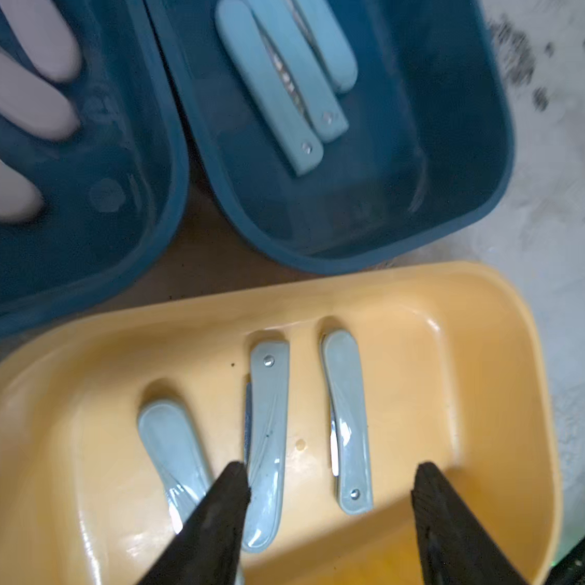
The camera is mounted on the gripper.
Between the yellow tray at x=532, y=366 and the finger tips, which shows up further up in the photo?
The yellow tray at x=532, y=366

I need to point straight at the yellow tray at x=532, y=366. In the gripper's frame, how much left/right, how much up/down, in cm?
Right by 10.8cm and down by 3.2cm

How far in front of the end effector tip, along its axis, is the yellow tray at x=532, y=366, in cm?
Roughly 8.6cm

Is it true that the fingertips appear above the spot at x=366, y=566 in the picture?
Yes

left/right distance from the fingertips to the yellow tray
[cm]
Right by 10.8cm

